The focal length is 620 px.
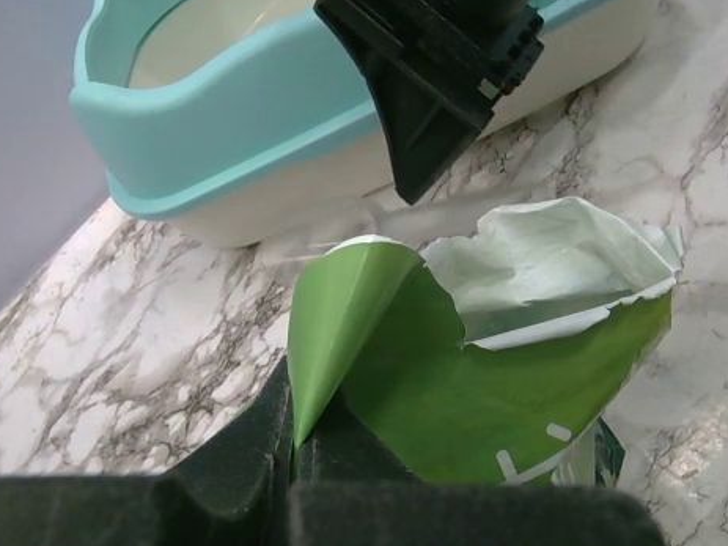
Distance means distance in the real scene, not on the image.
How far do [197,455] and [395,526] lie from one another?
0.062 meters

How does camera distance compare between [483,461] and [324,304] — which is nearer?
[324,304]

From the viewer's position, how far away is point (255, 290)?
50.7 centimetres

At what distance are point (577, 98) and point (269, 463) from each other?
0.451 meters

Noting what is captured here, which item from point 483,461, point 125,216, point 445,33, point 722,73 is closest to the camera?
point 483,461

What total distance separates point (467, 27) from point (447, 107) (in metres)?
0.036

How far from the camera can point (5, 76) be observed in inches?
22.87

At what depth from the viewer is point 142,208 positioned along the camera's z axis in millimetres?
465

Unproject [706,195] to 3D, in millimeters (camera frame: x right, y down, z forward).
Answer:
(209, -47, 385)

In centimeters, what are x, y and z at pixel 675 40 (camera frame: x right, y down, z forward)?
(22.6, -16.9, 46.1)

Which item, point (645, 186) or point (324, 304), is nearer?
point (324, 304)

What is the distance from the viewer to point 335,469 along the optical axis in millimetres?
81

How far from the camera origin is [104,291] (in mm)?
597

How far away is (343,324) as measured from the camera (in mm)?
101

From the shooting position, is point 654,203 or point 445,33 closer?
point 445,33

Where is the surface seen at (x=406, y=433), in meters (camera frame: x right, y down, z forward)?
(0.010, 0.037, 0.143)

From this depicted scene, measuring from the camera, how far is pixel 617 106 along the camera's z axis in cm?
45.1

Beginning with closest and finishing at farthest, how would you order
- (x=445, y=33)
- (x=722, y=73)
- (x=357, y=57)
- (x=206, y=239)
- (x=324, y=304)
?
(x=324, y=304) < (x=445, y=33) < (x=357, y=57) < (x=722, y=73) < (x=206, y=239)

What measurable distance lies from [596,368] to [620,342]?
0.034 feet

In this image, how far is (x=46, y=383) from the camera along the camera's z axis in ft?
1.844

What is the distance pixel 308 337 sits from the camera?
105mm

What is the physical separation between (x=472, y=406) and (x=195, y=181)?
0.347 meters

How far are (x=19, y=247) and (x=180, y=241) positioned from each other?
217 millimetres
